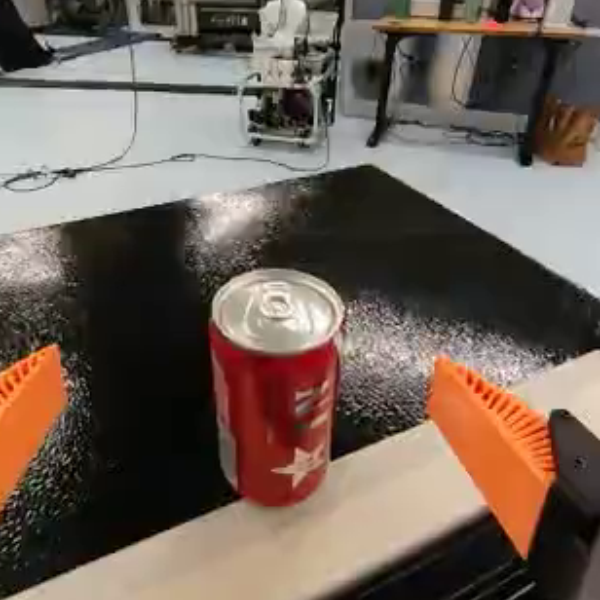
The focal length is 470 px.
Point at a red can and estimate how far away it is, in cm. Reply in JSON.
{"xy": [275, 390], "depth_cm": 19.3}
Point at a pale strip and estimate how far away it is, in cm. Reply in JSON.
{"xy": [176, 599], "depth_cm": 19.8}
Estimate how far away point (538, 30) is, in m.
2.514
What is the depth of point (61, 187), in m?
2.452
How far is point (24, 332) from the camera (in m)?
0.368
